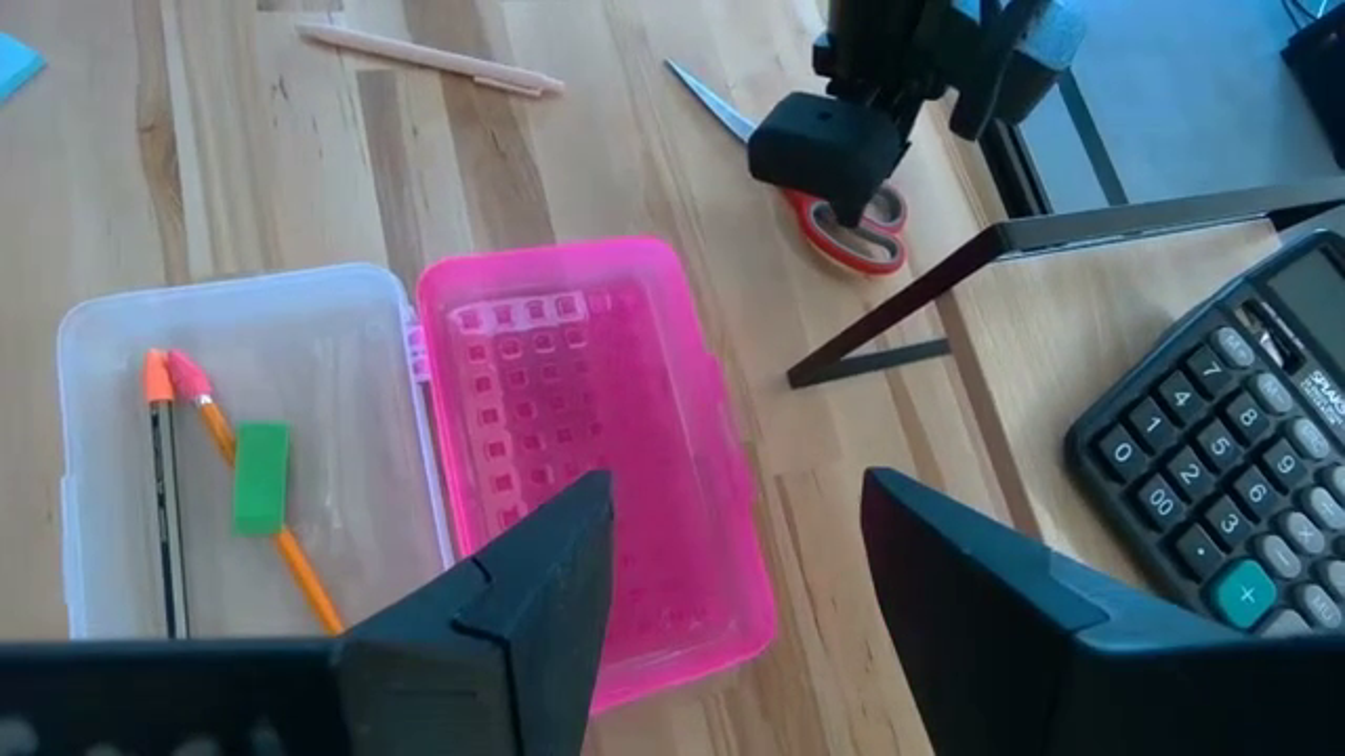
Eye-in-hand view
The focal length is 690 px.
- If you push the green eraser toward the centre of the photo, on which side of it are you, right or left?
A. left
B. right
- A
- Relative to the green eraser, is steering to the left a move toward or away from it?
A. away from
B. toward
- B
